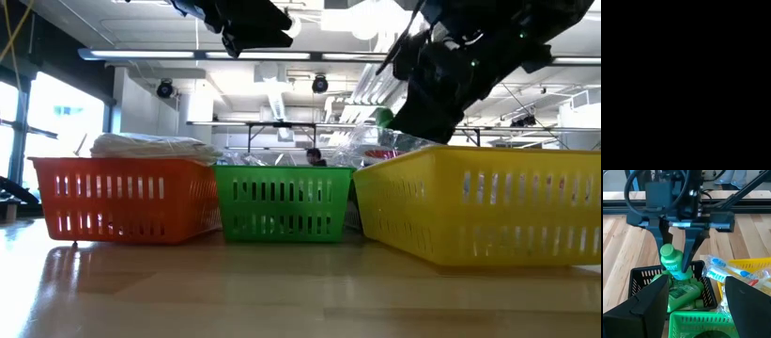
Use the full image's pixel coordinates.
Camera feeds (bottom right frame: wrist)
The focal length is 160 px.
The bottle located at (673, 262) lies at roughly 0.256 metres from the camera.
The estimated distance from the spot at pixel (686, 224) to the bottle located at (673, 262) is 0.063 metres.
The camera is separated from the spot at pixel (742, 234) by 0.506 metres.
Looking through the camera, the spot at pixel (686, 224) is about 0.248 metres away.
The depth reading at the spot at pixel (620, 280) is 0.384 metres.
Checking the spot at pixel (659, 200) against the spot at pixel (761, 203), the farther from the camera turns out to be the spot at pixel (761, 203).
